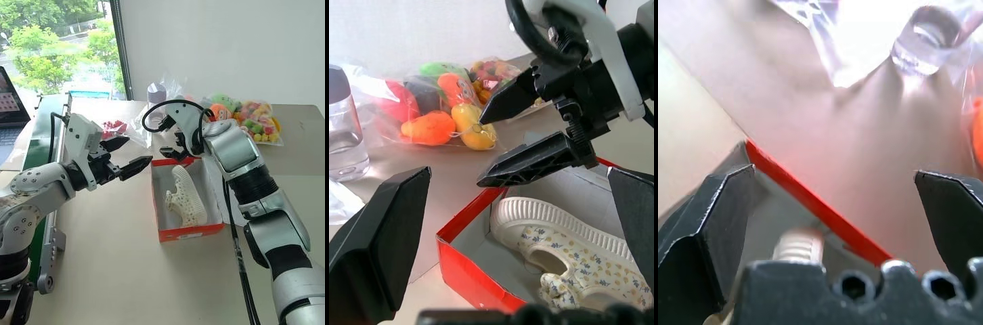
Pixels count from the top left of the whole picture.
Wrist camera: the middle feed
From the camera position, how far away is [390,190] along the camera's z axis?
0.08m

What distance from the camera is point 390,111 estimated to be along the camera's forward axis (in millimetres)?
366

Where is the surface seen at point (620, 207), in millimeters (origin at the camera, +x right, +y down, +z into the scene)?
(46, 16, 94)

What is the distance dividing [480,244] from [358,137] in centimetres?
18.9

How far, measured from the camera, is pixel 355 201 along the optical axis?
0.966ft

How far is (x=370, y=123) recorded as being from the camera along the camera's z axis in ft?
1.14

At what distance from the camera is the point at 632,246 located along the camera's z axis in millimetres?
85

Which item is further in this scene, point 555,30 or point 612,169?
point 555,30

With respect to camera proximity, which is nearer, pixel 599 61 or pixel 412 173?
pixel 412 173

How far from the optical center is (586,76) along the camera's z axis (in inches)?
6.38

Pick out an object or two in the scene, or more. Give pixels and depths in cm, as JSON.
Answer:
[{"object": "shoe", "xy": [573, 244], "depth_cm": 22.7}]

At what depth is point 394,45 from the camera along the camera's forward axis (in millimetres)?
586

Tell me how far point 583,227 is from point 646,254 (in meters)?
0.17

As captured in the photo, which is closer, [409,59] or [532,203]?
[532,203]

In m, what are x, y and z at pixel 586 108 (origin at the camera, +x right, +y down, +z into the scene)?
(0.060, -0.034, 0.167)

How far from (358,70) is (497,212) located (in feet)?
0.91

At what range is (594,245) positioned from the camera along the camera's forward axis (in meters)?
0.23

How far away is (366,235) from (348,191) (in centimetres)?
27.3
